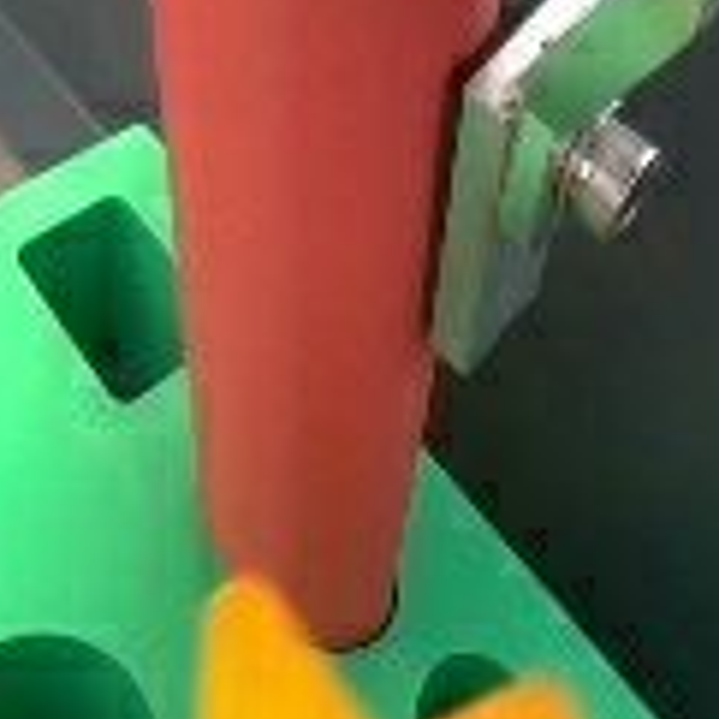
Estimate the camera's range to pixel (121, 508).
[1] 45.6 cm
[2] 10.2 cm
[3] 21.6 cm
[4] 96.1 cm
[3] 21.6 cm
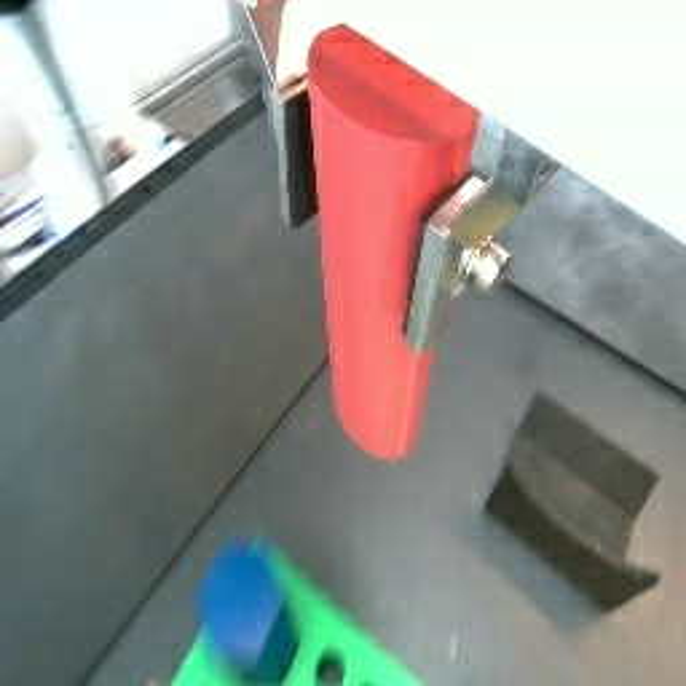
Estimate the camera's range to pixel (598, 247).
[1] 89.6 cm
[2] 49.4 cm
[2] 49.4 cm
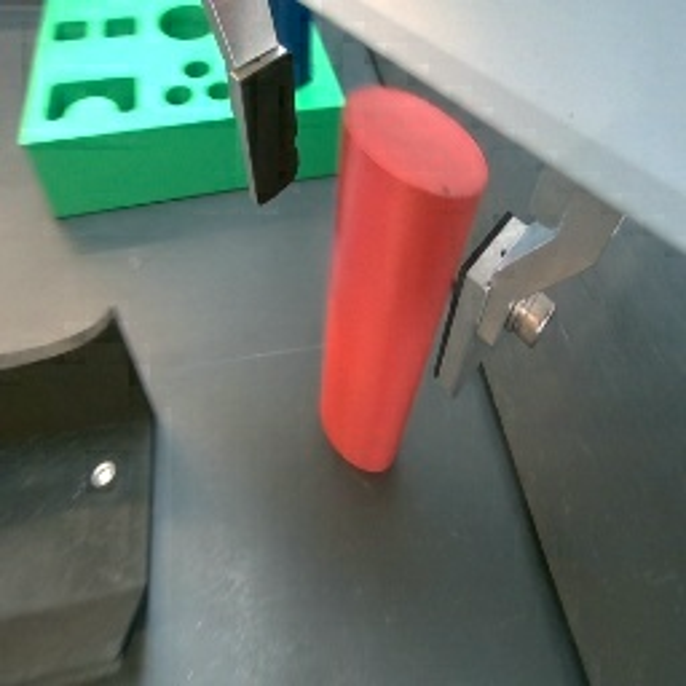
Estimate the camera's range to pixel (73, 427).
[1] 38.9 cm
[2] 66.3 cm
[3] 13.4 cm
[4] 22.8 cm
[4] 22.8 cm
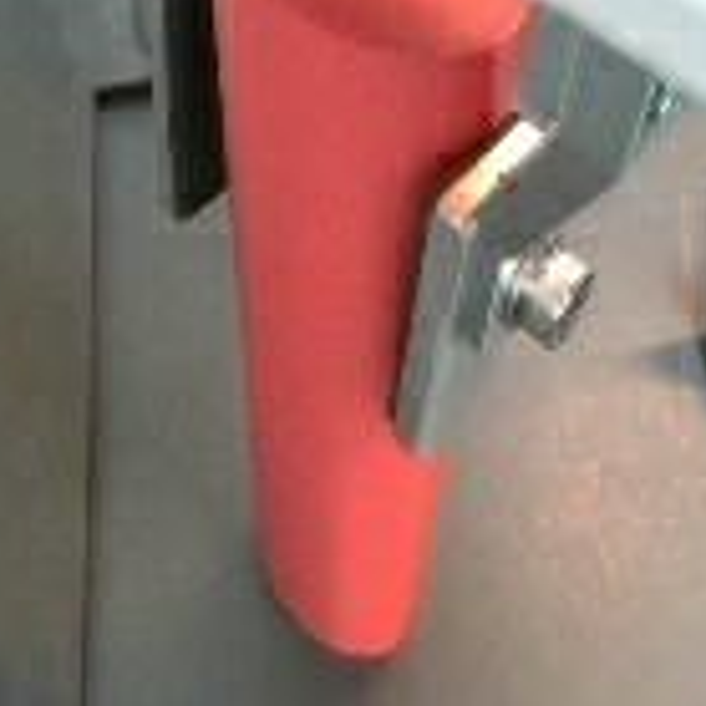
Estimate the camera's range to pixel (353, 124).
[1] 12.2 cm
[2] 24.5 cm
[1] 12.2 cm
